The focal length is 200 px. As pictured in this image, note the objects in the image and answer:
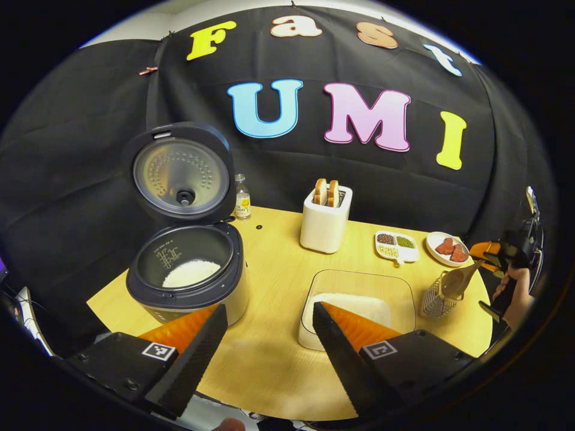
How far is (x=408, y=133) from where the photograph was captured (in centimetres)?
58.0

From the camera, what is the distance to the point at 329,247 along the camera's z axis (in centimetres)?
55.9

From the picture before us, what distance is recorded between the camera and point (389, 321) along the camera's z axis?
0.33 metres

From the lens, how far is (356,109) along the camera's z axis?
608 mm

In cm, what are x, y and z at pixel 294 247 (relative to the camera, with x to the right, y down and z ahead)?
(2.5, 11.7, 61.1)

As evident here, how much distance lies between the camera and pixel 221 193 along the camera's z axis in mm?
386

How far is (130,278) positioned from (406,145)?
0.95 m

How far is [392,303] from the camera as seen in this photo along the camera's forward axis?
0.38 metres

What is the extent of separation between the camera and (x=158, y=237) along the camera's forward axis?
366 millimetres

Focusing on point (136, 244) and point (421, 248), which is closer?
point (421, 248)

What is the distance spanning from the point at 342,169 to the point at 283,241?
1.341ft

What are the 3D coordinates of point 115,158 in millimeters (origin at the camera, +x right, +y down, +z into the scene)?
(-846, -333, 621)

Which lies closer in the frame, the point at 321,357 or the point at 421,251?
the point at 321,357

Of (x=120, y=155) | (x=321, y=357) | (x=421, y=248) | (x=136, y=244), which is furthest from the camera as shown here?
(x=136, y=244)

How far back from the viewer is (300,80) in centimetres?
60.7

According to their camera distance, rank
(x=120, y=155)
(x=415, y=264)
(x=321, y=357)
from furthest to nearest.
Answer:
(x=120, y=155), (x=415, y=264), (x=321, y=357)

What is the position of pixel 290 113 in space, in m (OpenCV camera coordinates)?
(0.023, -0.480, 0.691)

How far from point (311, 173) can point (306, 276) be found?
48.4 cm

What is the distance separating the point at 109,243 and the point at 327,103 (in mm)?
1256

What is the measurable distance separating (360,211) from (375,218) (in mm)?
79

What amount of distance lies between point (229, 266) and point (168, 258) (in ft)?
0.69

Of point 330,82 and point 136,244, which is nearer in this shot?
point 330,82

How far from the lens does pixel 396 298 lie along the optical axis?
0.37 meters
